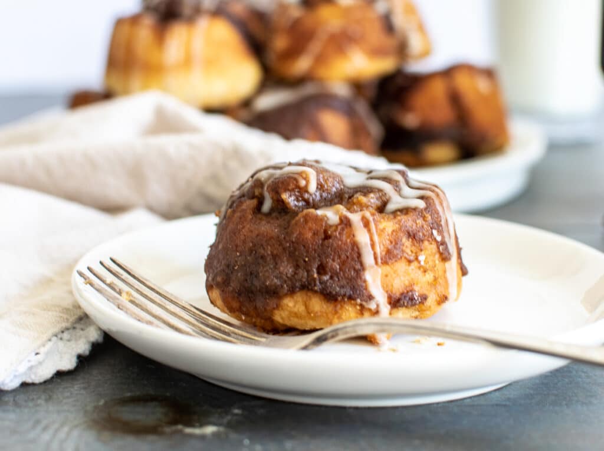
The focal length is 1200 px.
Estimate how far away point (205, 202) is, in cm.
50.1
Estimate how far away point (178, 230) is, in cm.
43.5
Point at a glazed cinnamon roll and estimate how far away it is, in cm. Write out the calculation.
Pixel: (333, 248)
Endpoints: (208, 255), (456, 243)
Size in pixels = sqrt((456 - 208)**2 + (255 - 243)**2) = 248 px
Actual size ~ 7.3 cm
Depth = focal length * actual size / size in pixels = 1200 * 7.3 / 248 = 35.3 cm
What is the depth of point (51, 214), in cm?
46.8
